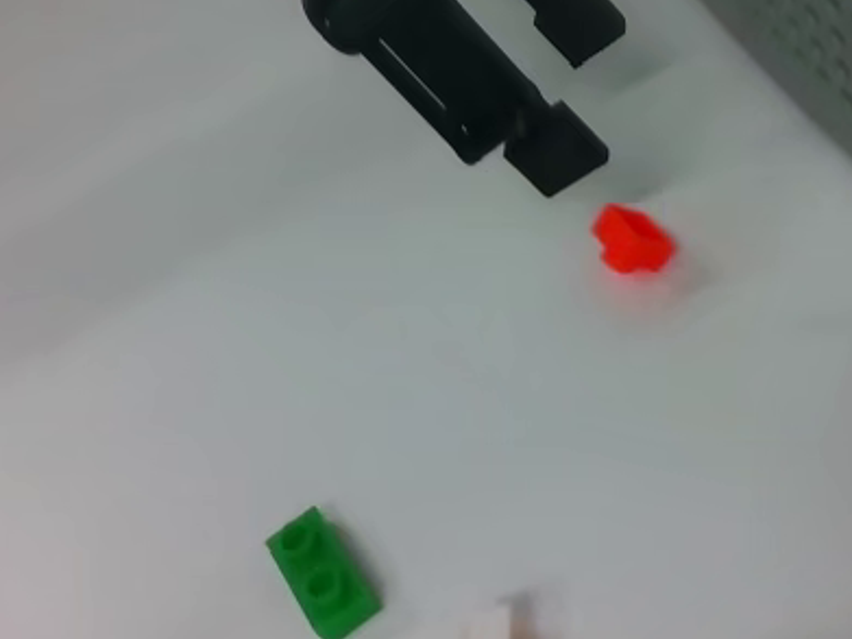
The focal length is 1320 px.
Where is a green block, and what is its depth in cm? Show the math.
Position in the image: (334, 592)
Endpoints: (290, 524), (356, 629)
Apparent size = √((356 − 290)² + (629 − 524)²) = 124 px
Physical size ≈ 3.2 cm
Distance from the camera = focal length × physical size / apparent size = 1320 × 3.2 / 124 = 34.1 cm
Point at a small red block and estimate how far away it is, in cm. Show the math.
Position in the image: (633, 243)
Endpoints: (600, 216), (661, 269)
Apparent size = √((661 − 600)² + (269 − 216)²) = 81 px
Physical size ≈ 2.2 cm
Distance from the camera = focal length × physical size / apparent size = 1320 × 2.2 / 81 = 35.9 cm
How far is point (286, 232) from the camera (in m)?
0.418
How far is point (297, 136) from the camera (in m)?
0.445
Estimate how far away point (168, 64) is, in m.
0.497
